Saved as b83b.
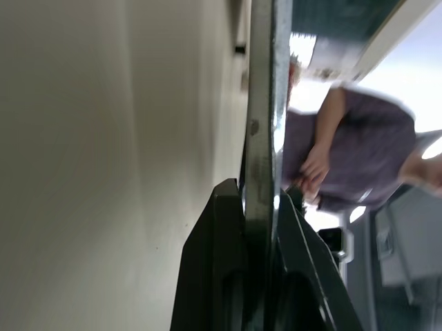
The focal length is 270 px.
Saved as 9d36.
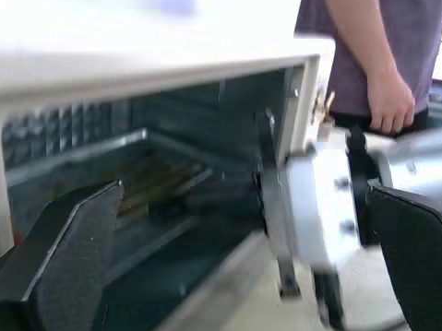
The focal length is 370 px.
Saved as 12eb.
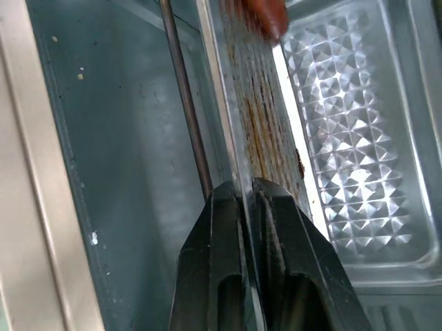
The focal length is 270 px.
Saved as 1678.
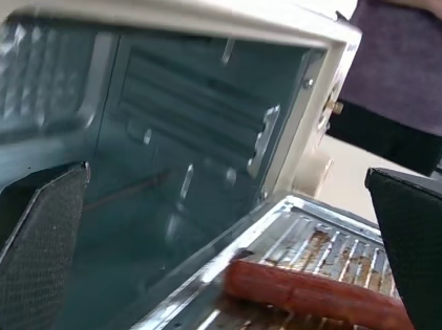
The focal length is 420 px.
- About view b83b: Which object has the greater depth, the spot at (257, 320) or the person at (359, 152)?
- Probably the person at (359, 152).
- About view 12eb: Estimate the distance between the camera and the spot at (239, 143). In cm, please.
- Around 8 centimeters.
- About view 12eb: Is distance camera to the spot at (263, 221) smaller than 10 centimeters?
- yes
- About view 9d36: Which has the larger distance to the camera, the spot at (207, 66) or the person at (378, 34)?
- My answer is the person at (378, 34).
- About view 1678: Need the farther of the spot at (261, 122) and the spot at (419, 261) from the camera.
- The spot at (261, 122) is the more distant one.
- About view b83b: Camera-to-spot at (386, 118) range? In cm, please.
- 93 centimeters from the camera.
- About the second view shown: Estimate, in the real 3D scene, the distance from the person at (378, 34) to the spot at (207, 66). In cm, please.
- Close to 70 centimeters.
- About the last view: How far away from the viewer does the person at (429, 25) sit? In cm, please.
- Approximately 87 centimeters.
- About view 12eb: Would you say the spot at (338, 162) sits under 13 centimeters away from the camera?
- no
